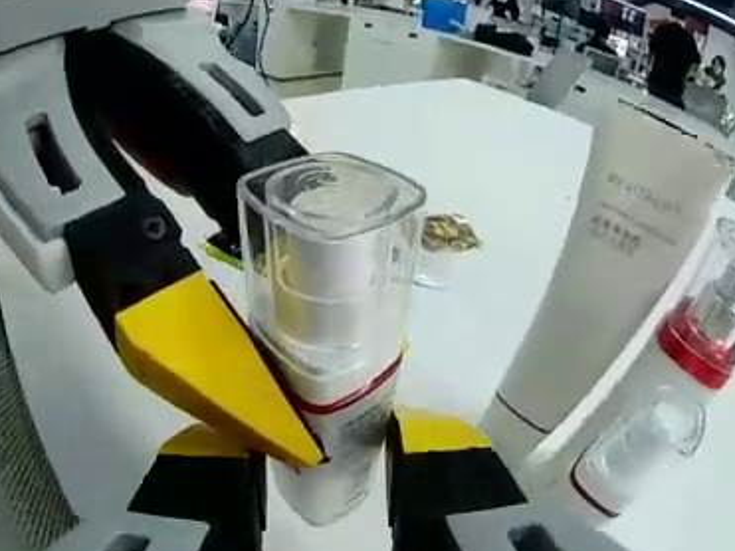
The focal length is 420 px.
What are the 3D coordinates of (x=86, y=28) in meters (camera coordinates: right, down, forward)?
(-0.081, -0.070, 0.085)

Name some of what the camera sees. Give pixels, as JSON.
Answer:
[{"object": "clear-capped bottle", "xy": [325, 320]}, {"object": "red-collared pump bottle", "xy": [714, 314]}]

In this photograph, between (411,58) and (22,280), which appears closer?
(22,280)

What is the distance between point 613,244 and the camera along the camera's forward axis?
145 mm

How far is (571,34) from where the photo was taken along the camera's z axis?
157.97 inches

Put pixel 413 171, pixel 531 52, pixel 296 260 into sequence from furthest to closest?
pixel 531 52 > pixel 413 171 > pixel 296 260

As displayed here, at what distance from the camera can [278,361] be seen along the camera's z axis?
0.080m

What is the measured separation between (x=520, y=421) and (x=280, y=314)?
178 mm

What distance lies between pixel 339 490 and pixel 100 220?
0.092 metres

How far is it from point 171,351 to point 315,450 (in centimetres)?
3.5

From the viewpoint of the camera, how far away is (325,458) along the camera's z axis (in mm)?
92

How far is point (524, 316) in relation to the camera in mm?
320

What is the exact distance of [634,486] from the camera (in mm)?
107

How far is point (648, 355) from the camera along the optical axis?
0.135 meters

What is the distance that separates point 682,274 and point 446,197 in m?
0.345

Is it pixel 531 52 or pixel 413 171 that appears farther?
pixel 531 52

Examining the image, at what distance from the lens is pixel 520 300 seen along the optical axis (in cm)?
33.5

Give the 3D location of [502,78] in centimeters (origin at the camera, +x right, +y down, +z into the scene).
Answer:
(94.1, -130.1, 250.6)
